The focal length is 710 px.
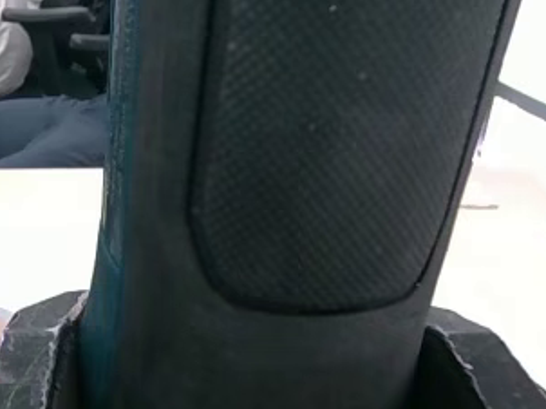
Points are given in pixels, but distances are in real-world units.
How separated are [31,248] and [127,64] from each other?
19.29 inches

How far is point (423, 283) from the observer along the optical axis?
6.9 centimetres

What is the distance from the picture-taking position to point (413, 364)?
0.077m

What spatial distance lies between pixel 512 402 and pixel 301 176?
31 mm

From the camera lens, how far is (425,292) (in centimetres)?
7.1

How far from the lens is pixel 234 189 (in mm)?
59

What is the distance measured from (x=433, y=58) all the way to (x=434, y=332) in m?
0.033

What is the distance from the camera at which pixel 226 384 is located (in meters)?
0.065

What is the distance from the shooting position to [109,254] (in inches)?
2.65

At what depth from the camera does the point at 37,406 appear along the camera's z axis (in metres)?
0.062

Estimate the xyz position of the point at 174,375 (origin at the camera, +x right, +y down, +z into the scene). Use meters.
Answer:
(-0.009, 0.016, 0.065)

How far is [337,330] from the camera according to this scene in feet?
0.212

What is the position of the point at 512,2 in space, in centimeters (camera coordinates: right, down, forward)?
(2.0, -1.7, 6.3)

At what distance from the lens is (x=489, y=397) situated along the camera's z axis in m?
0.069

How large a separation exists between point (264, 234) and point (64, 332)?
3.0 cm

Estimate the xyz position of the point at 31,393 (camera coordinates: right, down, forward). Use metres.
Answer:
(-0.023, 0.018, 0.064)
